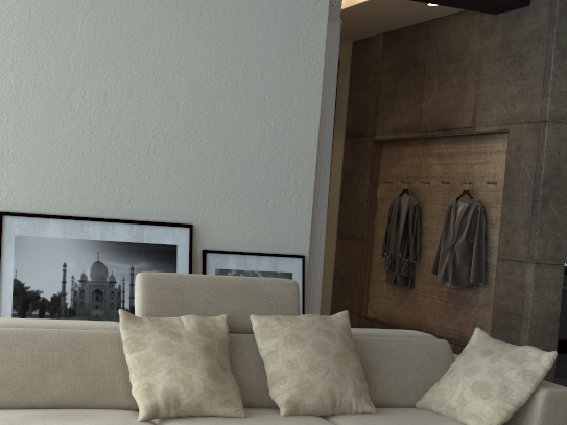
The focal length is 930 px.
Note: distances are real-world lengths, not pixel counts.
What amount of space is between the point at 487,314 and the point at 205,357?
4.01m

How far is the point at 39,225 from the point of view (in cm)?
526

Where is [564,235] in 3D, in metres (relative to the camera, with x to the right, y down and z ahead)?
(2.01, 0.17, 6.89)

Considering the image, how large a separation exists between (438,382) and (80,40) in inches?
110

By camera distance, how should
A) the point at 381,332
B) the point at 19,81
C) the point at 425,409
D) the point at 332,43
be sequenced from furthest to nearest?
the point at 332,43, the point at 19,81, the point at 381,332, the point at 425,409

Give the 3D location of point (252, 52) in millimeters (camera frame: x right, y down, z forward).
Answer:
(-199, -995, 5814)

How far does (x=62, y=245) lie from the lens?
5299 mm

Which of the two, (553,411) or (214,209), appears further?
(214,209)

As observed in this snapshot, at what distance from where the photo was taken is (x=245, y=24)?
579cm

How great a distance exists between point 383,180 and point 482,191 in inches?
59.3

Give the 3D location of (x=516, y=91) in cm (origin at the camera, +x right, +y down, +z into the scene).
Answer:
(172, -90, 711)

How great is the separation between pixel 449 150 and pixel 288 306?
404cm

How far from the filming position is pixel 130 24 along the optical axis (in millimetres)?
5473

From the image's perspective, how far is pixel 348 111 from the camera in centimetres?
941

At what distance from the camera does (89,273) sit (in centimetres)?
535

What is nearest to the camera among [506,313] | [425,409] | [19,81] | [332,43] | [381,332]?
[425,409]

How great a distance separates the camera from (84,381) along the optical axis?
3746 mm

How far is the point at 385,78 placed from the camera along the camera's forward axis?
8.80 metres

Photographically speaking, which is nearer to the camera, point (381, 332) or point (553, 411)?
point (553, 411)

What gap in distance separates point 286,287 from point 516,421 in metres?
1.16

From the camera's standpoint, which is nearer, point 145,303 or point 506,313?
point 145,303

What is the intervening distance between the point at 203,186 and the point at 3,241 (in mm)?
1270

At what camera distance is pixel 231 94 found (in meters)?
5.76
